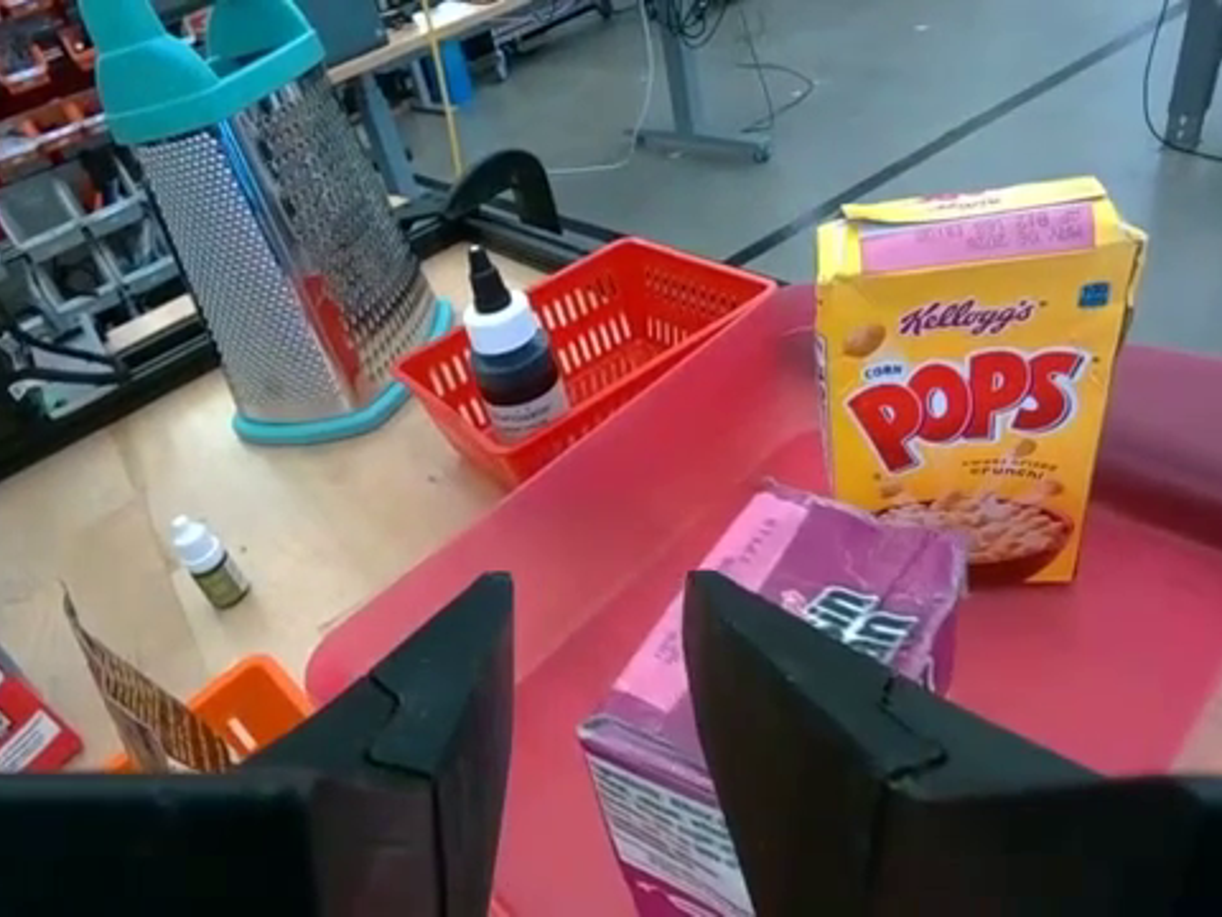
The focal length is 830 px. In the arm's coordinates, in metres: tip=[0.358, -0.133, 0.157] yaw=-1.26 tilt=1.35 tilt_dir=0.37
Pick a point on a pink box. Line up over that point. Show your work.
Pink box: pixel (759, 543)
Where the gripper would land: (653, 779)
Gap right in the image ~ 0.027 m
Gap up in the image ~ 0.042 m
Image right, in the arm's axes = (cos(yaw), sin(yaw)) = (cos(-1.26), sin(-1.26)) = (0.306, -0.952)
Image up, in the arm's axes = (-sin(yaw), cos(yaw)) = (0.952, 0.306)
Move = gap right * image right + gap up * image up = 0.027 * (0.306, -0.952) + 0.042 * (0.952, 0.306) = (0.048, -0.013) m
New position = tip + move = (0.358, -0.133) + (0.048, -0.013) = (0.406, -0.146) m
Distance to move = sqrt(0.048**2 + (-0.013)**2) = 0.050 m
Lined up before moving (within 0.02 m)? 0.050 >= 0.02, so no
